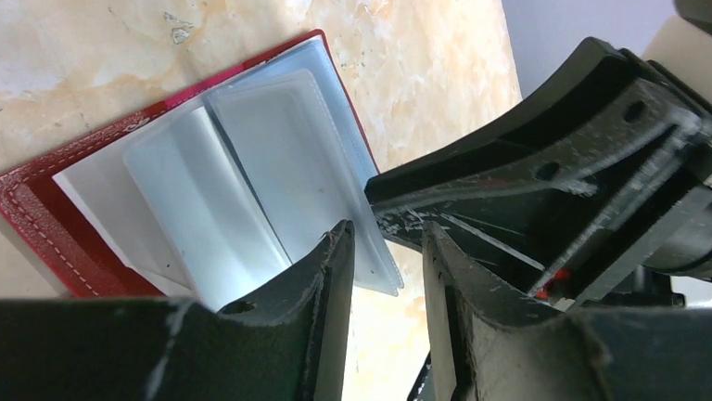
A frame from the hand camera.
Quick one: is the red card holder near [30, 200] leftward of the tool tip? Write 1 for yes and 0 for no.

1

